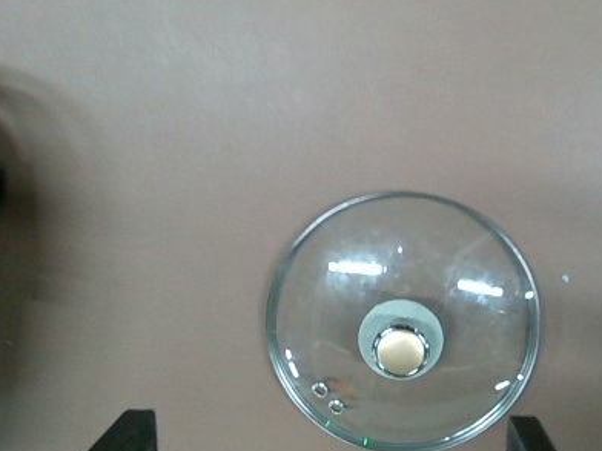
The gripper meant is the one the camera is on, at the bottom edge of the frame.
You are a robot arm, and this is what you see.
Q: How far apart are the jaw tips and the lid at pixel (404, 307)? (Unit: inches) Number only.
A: 13
